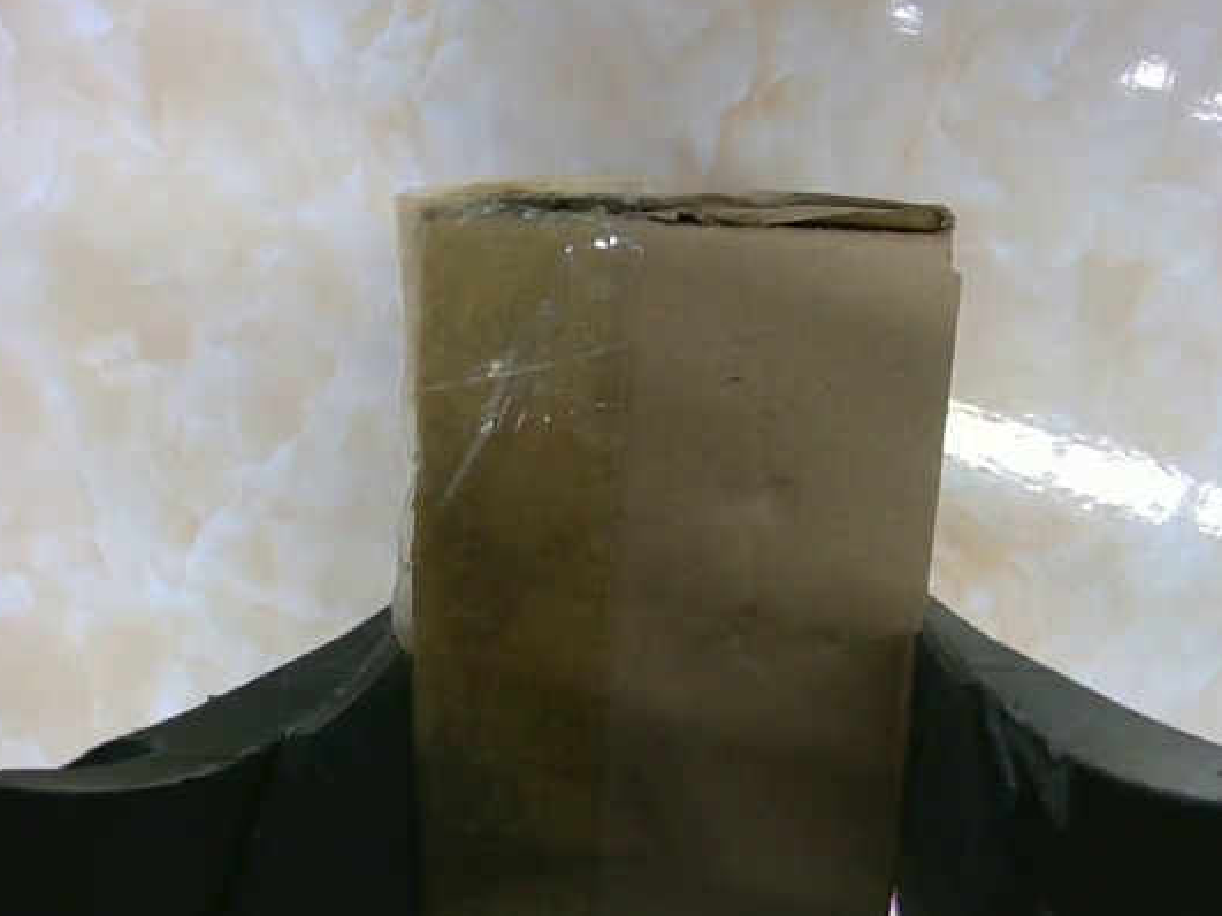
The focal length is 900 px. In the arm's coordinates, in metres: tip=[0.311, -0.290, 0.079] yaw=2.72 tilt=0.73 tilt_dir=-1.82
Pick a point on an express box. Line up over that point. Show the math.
Express box: at (765, 606)
Where the gripper would land: (664, 586)
Offset right in the picture ≈ 0.019 m
Offset up in the picture ≈ 0.011 m (as if seen from straight overhead; perspective puts the point's pixel below the landing spot)
Picture right, in the arm's axes = (cos(yaw), sin(yaw)) = (cos(2.72), sin(2.72)) = (-0.912, 0.409)
Picture up, in the arm's axes = (-sin(yaw), cos(yaw)) = (-0.409, -0.912)
Move = offset right · picture right + offset up · picture up = 0.019 · (-0.912, 0.409) + 0.011 · (-0.409, -0.912) = (-0.022, -0.002) m
Goal = tip + move = (0.311, -0.290) + (-0.022, -0.002) = (0.289, -0.292) m
Distance to move = √((-0.022)² + (-0.002)²) = 0.022 m
Lined up already (within 0.02 m)? 0.022 ≥ 0.02, so no
